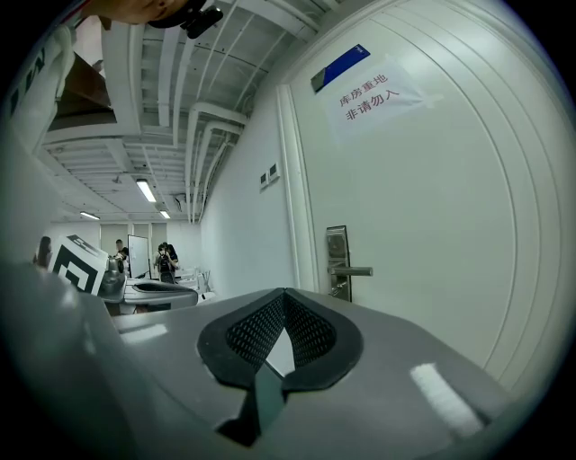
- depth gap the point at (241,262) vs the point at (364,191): 0.781 m.
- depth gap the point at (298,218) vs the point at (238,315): 0.462 m.
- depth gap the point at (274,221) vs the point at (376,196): 0.378 m.
